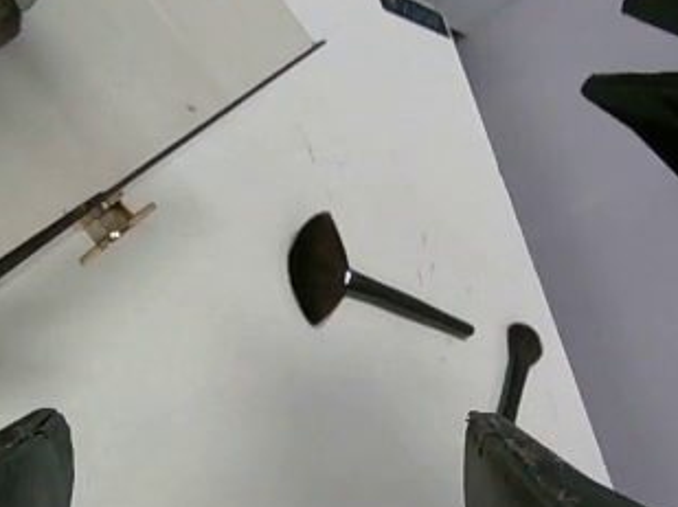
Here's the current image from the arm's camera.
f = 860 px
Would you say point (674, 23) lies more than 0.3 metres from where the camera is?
yes
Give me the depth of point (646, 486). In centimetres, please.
Around 80.4 centimetres.
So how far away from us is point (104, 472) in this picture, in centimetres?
Maybe 42.5 centimetres.
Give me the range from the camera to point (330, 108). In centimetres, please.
That's 71.5 centimetres.
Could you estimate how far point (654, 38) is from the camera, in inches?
33.8 inches from the camera.
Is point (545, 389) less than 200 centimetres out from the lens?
yes
